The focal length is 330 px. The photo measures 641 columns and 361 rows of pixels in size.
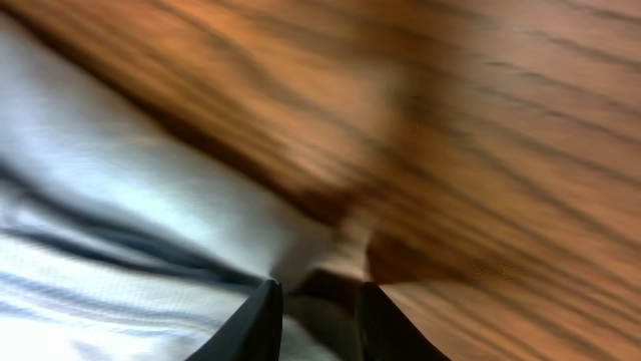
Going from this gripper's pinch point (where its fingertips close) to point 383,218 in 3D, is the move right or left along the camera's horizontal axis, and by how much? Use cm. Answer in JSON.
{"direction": "right", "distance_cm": 1.9}

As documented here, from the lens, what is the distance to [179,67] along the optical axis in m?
0.098

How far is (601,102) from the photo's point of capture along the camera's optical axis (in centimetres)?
7.3

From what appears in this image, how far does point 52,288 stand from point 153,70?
11.2 cm

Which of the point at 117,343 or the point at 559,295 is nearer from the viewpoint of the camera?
the point at 559,295

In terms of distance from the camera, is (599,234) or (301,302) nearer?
(599,234)

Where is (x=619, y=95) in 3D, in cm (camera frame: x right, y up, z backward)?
(6.7, 1.9, -7.2)

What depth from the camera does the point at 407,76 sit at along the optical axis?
82 millimetres

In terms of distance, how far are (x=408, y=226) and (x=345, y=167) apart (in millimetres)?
25

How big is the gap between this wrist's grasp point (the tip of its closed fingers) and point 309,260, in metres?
0.014

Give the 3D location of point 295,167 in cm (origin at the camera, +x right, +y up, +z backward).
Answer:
(-0.7, 0.3, -9.8)

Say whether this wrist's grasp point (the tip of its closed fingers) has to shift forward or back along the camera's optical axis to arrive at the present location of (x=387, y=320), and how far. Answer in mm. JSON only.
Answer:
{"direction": "back", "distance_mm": 27}

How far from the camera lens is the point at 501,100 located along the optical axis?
7.8cm

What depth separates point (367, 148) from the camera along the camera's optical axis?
0.298 ft

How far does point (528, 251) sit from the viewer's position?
0.088 meters

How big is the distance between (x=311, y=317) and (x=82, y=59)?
4.56 inches

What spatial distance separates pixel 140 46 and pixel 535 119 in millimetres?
112

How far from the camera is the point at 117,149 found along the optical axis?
11.0cm

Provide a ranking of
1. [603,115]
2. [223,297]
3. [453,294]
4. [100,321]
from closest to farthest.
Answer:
[603,115] → [453,294] → [223,297] → [100,321]

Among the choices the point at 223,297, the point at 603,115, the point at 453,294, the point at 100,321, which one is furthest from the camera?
the point at 100,321

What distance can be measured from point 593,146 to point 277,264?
0.093 m

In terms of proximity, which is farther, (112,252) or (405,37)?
(112,252)

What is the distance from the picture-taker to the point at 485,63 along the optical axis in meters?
0.077

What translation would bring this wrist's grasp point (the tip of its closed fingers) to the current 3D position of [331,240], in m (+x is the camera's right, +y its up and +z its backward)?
(0.004, 0.016, -0.008)

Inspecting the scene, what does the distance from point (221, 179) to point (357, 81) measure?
0.053 meters

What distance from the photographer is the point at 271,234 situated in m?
0.106

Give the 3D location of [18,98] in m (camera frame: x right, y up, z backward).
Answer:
(-0.105, 0.028, -0.113)
